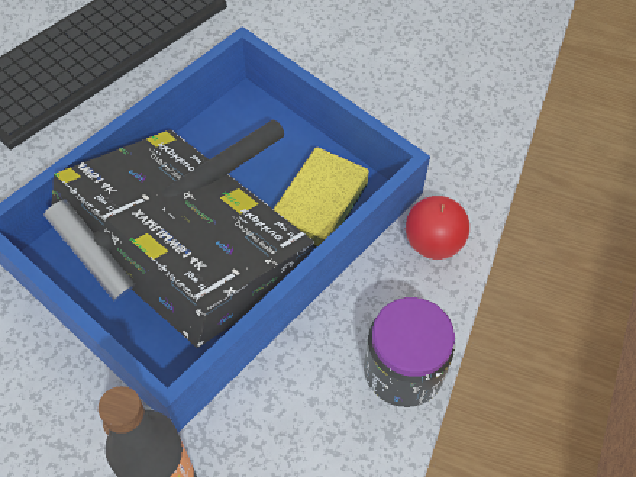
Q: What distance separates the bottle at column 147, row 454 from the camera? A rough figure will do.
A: 0.62 m
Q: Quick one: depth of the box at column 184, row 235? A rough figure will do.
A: 0.81 m
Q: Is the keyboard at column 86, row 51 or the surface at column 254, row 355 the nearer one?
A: the surface at column 254, row 355
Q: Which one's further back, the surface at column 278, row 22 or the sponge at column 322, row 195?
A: the surface at column 278, row 22
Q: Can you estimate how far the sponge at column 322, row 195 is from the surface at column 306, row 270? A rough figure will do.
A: 0.13 m
